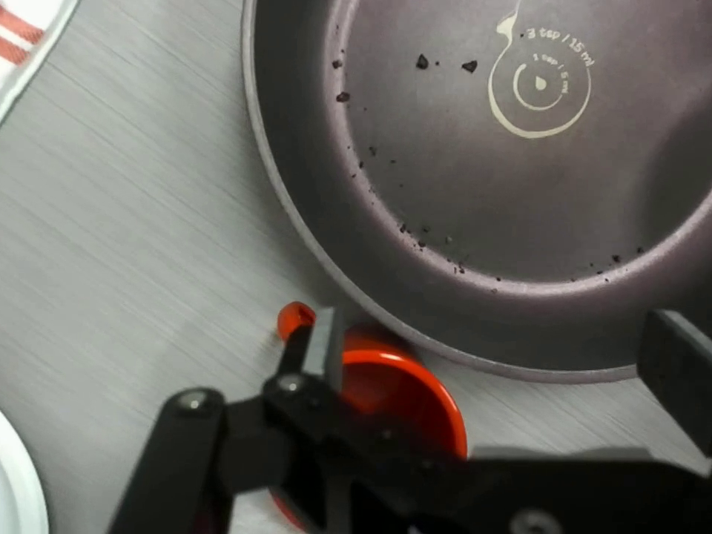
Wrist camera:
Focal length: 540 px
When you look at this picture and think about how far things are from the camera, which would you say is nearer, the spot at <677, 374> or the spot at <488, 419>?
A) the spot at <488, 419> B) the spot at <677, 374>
B) the spot at <677, 374>
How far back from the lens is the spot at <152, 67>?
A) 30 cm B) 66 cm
A) 30 cm
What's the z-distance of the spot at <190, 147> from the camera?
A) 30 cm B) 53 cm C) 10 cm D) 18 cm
A) 30 cm
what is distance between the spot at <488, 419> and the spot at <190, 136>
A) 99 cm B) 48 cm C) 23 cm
C) 23 cm
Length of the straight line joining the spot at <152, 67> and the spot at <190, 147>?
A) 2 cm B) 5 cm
B) 5 cm
